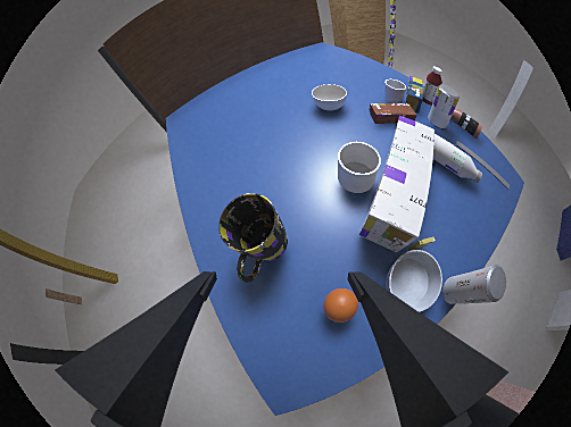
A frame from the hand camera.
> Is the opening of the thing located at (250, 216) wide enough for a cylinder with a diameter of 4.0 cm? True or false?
true
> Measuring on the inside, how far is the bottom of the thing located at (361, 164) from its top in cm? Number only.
6.3
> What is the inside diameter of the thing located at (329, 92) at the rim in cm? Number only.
9.5
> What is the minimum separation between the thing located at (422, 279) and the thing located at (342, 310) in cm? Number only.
5.5
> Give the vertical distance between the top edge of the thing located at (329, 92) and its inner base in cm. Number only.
4.8
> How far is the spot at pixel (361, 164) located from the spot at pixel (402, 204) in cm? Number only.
18.1
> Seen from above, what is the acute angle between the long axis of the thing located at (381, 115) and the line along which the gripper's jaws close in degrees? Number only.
2
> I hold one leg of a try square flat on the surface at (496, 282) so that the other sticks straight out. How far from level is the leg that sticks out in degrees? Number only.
90
